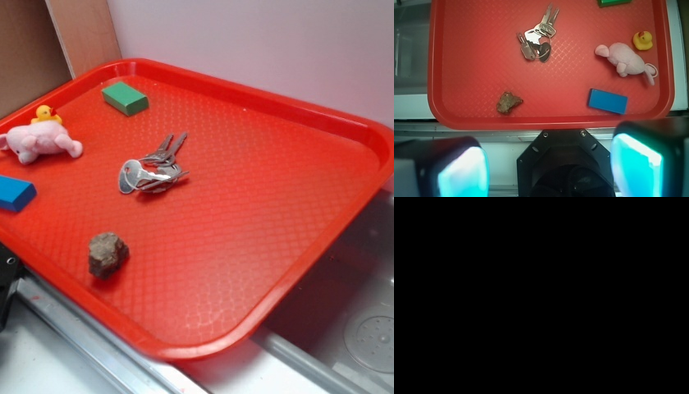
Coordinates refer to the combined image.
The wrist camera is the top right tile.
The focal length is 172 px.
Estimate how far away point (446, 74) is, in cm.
28.8
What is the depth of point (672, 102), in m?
0.278
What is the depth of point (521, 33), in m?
0.293
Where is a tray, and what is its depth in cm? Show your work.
Pixel: (472, 21)
Endpoints: (429, 44), (670, 44)
Size in pixels = 670 - 429 = 241 px
Actual size ≈ 40.8 cm
Depth = focal length · actual size / size in pixels = 172 · 40.8 / 241 = 29.1 cm
